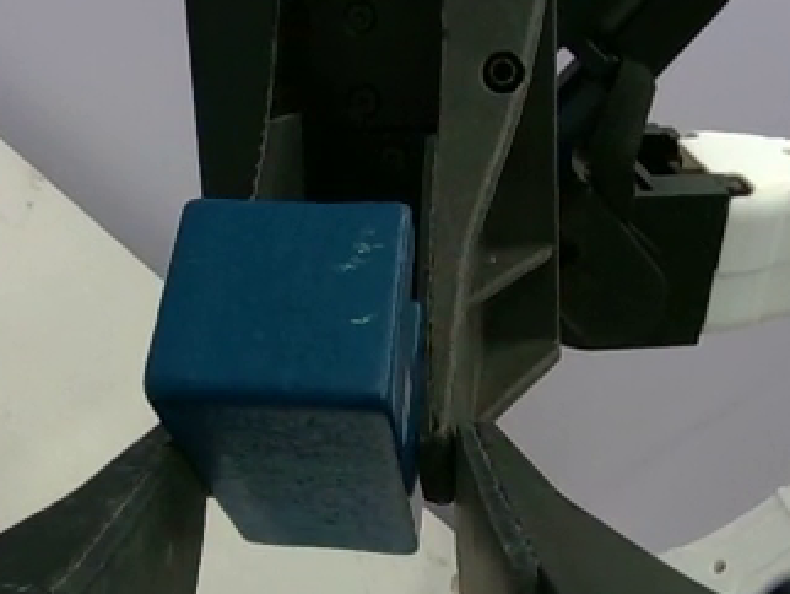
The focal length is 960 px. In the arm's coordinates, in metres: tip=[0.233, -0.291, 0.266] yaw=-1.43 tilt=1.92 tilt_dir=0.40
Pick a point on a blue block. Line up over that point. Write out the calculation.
Blue block: pixel (288, 371)
Where the gripper would land: (306, 501)
Error right in the picture ≈ -0.021 m
Error up in the picture ≈ -0.024 m, after correcting for the viewing angle (in raw pixels, the point is above the landing spot)
Picture right, in the arm's axes = (cos(yaw), sin(yaw)) = (cos(-1.43), sin(-1.43)) = (0.140, -0.990)
Picture up, in the arm's axes = (-sin(yaw), cos(yaw)) = (0.990, 0.140)
Move = error right * picture right + error up * picture up = -0.021 * (0.140, -0.990) + (-0.024) * (0.990, 0.140) = (-0.027, 0.017) m
Goal = tip + move = (0.233, -0.291) + (-0.027, 0.017) = (0.206, -0.274) m
Length of the move = sqrt((-0.027)^2 + 0.017^2) = 0.032 m
Lined up before the move (within 0.02 m)? 0.032 >= 0.02, so no
